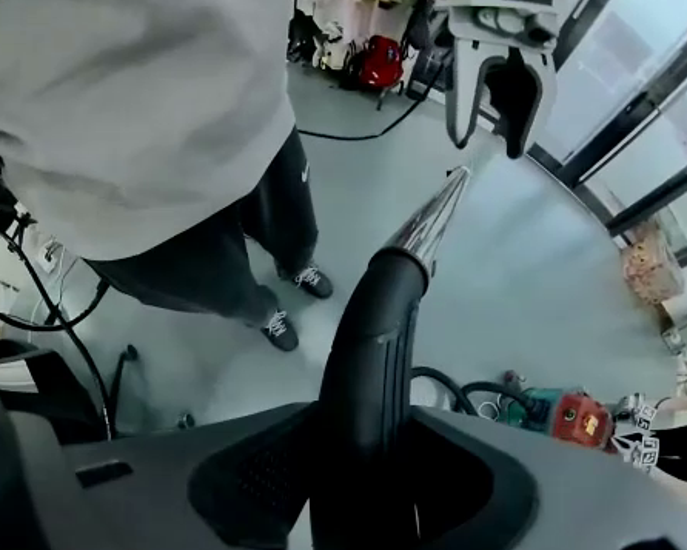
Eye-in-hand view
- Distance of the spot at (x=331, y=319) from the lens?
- 0.979 meters
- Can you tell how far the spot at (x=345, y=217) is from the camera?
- 1.195 meters
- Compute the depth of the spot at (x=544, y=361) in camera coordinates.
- 0.991 meters
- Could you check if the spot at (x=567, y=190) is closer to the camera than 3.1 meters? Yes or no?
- yes
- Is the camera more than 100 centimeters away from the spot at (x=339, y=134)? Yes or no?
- yes
